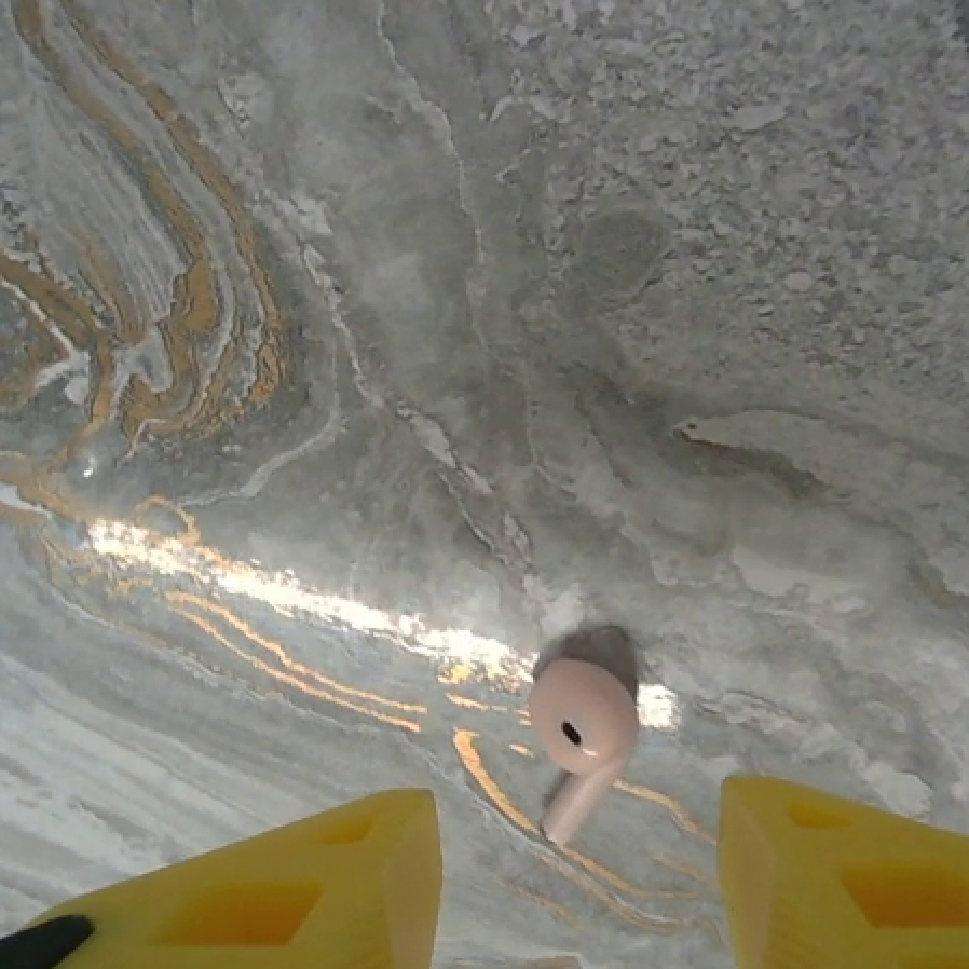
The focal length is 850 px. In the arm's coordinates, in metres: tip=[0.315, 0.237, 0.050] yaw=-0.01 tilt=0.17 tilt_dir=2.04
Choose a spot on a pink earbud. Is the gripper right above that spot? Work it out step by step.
Pink earbud: at (581, 728)
Where the gripper would land: (592, 685)
Offset right in the image ≈ -0.002 m
Offset up in the image ≈ -0.005 m
Image right, in the arm's axes = (cos(yaw), sin(yaw)) = (cos(-0.01), sin(-0.01)) = (1.000, -0.010)
Image up, in the arm's axes = (-sin(yaw), cos(yaw)) = (0.010, 1.000)
Move = offset right × image right + offset up × image up = -0.002 × (1.000, -0.010) + (-0.005) × (0.010, 1.000) = (-0.002, -0.005) m
Target = tip + move = (0.315, 0.237) + (-0.002, -0.005) = (0.313, 0.232) m
Distance to move = √((-0.002)² + (-0.005)²) = 0.005 m
Lined up (within 0.02 m)? 0.005 < 0.02, so yes
